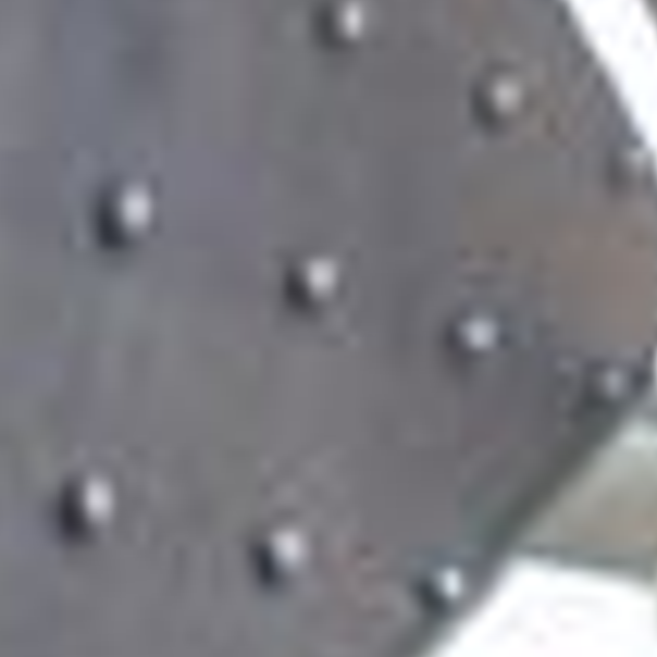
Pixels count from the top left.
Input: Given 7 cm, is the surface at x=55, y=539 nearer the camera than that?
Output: No.
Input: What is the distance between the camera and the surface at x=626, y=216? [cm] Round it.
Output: 19
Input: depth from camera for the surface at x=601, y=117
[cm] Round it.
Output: 18
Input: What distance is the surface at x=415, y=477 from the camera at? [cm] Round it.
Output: 17
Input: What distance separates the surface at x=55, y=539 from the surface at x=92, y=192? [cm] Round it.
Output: 3
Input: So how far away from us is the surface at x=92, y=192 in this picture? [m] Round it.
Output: 0.14
